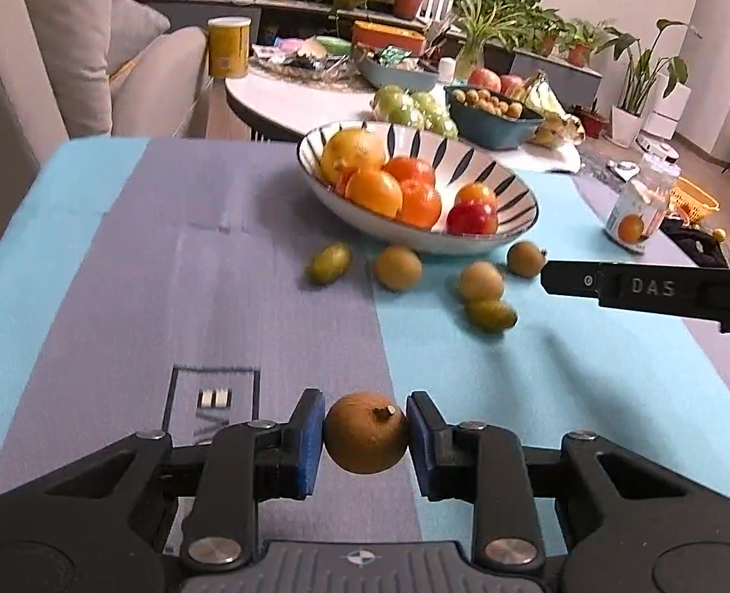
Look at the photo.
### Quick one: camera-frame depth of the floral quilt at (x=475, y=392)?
This photo doesn't show any floral quilt.

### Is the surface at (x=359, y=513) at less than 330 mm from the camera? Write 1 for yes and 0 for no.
1

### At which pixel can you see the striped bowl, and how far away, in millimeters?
(x=520, y=194), 383 mm

